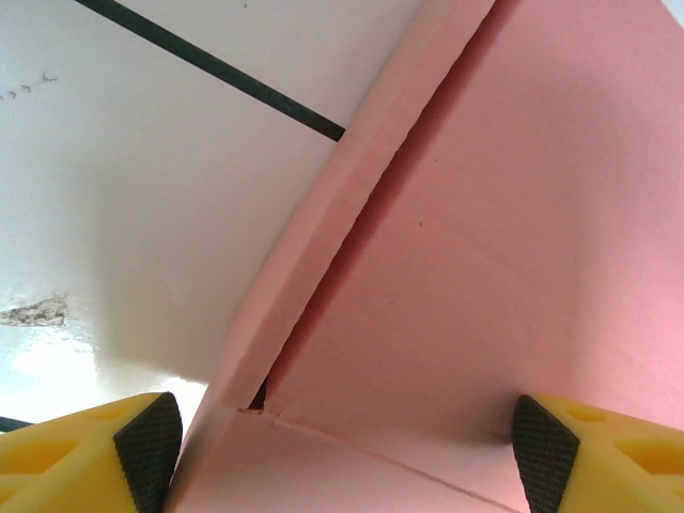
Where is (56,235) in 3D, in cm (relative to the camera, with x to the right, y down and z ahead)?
(-6.6, -0.5, 9.7)

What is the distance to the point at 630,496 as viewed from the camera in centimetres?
5.8

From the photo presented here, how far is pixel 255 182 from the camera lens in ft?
0.346

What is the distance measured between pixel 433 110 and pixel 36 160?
0.281 ft

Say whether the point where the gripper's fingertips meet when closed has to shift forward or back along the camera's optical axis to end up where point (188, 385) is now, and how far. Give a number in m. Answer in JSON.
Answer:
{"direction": "forward", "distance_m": 0.019}

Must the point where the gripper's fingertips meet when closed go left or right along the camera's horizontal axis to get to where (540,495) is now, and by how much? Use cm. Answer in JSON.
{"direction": "right", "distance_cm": 3.8}

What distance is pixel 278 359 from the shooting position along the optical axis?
0.075 metres

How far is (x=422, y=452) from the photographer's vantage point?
8.9 centimetres

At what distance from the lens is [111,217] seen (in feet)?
0.324

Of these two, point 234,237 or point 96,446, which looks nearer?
point 96,446

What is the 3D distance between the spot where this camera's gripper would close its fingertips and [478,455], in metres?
0.031

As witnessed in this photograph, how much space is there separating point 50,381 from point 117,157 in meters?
0.058

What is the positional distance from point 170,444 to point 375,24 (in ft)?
0.357

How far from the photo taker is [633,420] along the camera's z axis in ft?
0.248

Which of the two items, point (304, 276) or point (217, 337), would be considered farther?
point (217, 337)

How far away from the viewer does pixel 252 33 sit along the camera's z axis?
9.8 cm

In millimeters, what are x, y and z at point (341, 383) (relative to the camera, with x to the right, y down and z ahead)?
(0, 23, 79)

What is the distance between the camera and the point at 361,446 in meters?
0.083

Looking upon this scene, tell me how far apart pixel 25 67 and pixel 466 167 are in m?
0.094

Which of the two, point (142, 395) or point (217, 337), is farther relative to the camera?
point (217, 337)

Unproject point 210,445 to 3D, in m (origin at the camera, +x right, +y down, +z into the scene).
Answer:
(-0.023, 0.034, 0.076)

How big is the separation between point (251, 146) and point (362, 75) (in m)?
0.033

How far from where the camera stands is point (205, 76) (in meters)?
0.097

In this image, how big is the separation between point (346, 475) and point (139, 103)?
0.092 m

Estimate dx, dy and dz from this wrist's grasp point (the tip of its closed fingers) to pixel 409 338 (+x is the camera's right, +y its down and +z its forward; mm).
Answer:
(12, -19, -12)
